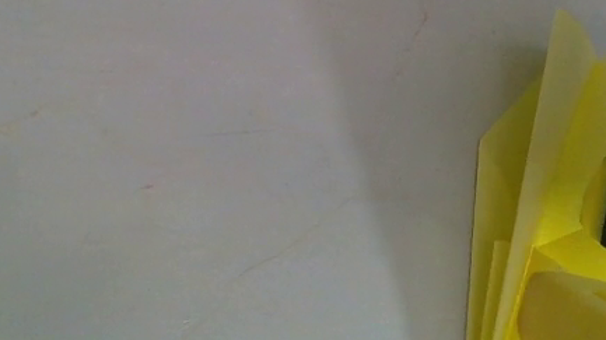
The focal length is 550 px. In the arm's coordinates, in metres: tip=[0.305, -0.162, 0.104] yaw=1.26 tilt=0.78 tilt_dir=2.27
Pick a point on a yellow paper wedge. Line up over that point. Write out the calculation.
Yellow paper wedge: at (543, 154)
Where the gripper would land: (112, 260)
Offset right in the picture ~ 0.191 m
Offset up in the picture ~ 0.036 m
Picture right, in the arm's axes = (cos(yaw), sin(yaw)) = (cos(1.26), sin(1.26)) = (0.306, 0.952)
Picture up, in the arm's axes = (-sin(yaw), cos(yaw)) = (-0.952, 0.306)
Move = offset right * picture right + offset up * picture up = 0.191 * (0.306, 0.952) + 0.036 * (-0.952, 0.306) = (0.024, 0.193) m
New position = tip + move = (0.305, -0.162) + (0.024, 0.193) = (0.329, 0.031) m
Distance to move = sqrt(0.024**2 + 0.193**2) = 0.194 m
Lined up before the move (within 0.02 m)? 0.194 >= 0.02, so no
